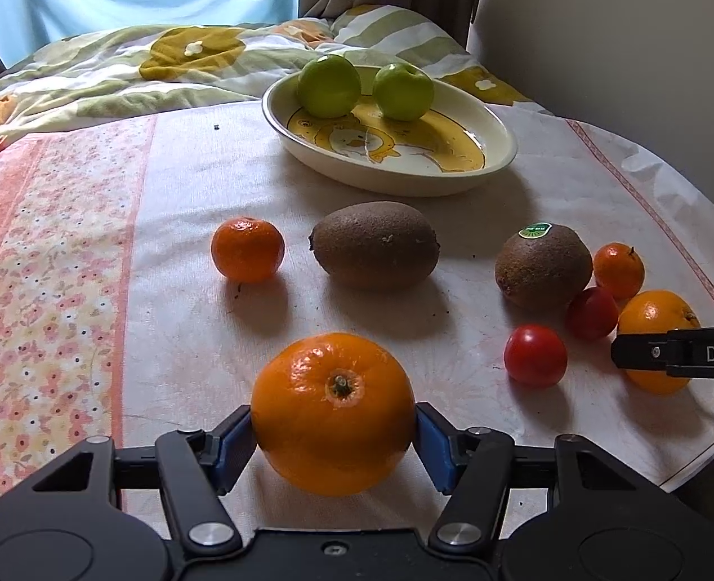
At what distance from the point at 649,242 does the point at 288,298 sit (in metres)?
0.32

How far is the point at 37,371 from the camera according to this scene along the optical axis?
0.539 ft

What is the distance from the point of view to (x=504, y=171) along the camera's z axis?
33.6 centimetres

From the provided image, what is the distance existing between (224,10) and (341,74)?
4.292ft

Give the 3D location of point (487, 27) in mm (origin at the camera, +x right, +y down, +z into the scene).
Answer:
(465, -929, 1218)

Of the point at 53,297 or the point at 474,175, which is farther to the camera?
the point at 474,175

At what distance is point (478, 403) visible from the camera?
189 millimetres

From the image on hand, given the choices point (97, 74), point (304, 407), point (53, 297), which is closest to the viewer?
point (304, 407)

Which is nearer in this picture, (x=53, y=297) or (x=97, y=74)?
(x=53, y=297)

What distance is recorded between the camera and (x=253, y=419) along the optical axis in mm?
128

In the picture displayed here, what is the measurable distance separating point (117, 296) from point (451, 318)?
7.13 inches

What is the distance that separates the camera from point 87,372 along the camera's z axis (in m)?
0.17

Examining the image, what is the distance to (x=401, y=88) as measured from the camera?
32.1cm

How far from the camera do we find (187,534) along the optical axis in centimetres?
5.7

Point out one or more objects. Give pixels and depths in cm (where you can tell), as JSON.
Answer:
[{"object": "quilt", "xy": [59, 78], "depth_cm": 76.8}, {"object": "cream plate", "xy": [499, 152]}, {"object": "large orange", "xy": [333, 412], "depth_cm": 12.0}]

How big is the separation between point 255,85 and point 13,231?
0.66m

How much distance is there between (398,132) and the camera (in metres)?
0.34

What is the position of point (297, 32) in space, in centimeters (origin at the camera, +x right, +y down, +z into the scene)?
(-15.6, -72.4, 101.1)
